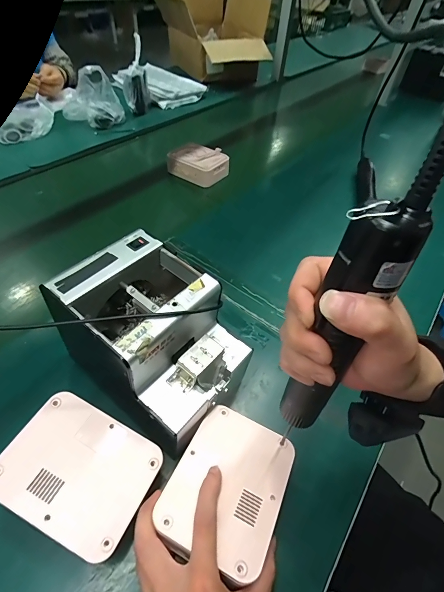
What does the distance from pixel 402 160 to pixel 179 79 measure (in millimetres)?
907

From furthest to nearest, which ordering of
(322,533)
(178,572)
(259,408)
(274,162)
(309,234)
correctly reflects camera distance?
(274,162) → (309,234) → (259,408) → (322,533) → (178,572)

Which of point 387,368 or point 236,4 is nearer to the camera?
point 387,368

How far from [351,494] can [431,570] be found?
127mm

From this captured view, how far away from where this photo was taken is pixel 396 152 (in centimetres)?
126.2

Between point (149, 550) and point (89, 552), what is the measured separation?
0.049m

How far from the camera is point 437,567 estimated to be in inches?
14.38

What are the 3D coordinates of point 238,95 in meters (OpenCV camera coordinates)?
(0.057, -0.690, 1.126)

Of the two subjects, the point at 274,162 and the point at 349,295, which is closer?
the point at 349,295

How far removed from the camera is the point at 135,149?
112.8 centimetres

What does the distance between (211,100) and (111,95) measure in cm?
32.2

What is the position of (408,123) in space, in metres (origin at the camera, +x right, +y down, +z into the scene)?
(0.673, -0.620, 1.176)

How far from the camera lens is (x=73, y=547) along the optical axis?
261 millimetres

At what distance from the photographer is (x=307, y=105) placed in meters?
1.134

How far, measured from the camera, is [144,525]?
0.273 meters

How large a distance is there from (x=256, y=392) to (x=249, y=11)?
146.0 cm

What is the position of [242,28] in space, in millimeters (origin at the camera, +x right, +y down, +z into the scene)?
(85, -1103, 1346)

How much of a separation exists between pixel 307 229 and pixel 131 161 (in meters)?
0.664

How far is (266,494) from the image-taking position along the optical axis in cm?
29.6

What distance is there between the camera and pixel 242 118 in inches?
49.59

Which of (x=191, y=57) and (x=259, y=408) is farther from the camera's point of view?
(x=191, y=57)

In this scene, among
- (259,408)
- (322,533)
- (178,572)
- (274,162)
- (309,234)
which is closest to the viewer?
(178,572)

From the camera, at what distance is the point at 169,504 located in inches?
11.06
